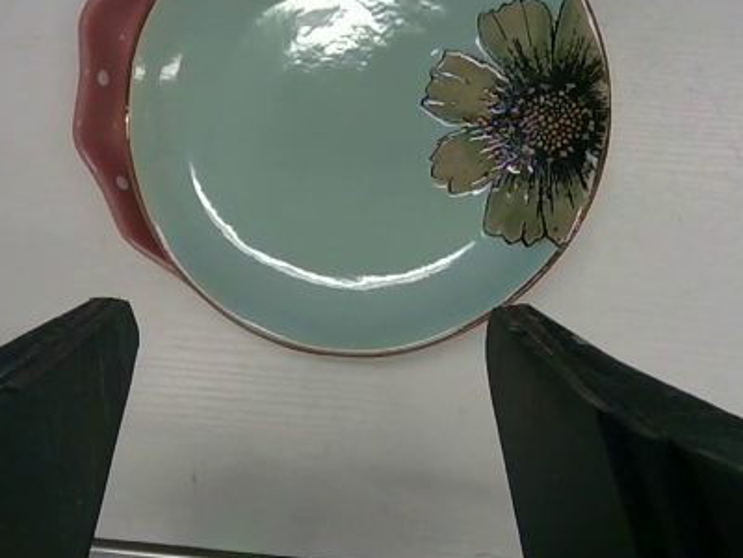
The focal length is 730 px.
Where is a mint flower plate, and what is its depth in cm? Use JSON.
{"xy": [344, 118], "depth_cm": 30.7}
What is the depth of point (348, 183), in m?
0.31
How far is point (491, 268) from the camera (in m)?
0.29
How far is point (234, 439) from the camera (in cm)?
34.6
